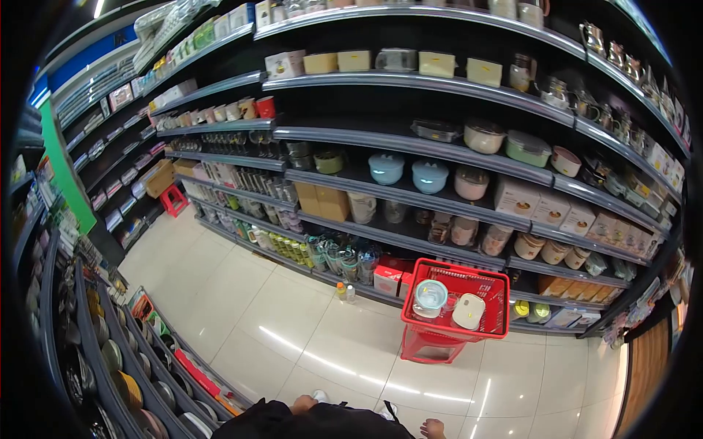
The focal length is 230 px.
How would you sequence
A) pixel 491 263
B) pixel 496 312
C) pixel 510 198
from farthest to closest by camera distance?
1. pixel 491 263
2. pixel 496 312
3. pixel 510 198

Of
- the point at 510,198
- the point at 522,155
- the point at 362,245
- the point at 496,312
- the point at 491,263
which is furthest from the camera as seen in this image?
the point at 362,245

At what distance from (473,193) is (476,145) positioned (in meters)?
0.226

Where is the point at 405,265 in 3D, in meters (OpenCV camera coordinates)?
(0.318, 0.359, 1.407)

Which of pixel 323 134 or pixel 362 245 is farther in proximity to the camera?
pixel 362 245

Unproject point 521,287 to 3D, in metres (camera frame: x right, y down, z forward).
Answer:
(1.439, 0.674, 1.500)

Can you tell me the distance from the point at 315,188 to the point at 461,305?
0.921 meters

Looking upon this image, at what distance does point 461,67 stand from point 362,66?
347mm

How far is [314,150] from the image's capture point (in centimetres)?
108.0

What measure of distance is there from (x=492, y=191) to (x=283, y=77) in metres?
0.991

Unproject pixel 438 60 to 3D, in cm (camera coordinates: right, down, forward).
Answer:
(25.9, -47.3, 56.4)

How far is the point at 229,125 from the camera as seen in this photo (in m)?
1.070

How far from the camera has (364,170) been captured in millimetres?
1029

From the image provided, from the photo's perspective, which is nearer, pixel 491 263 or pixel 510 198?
pixel 510 198

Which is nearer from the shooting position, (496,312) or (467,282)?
(496,312)

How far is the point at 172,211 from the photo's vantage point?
7.973 ft

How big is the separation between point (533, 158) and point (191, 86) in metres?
2.063

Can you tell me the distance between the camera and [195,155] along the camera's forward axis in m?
1.480

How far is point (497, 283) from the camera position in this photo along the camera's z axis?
91.1cm

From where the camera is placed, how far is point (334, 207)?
3.864 ft

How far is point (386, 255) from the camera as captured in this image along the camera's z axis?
4.912ft

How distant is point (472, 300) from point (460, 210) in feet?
1.435

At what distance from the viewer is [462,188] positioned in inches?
33.40
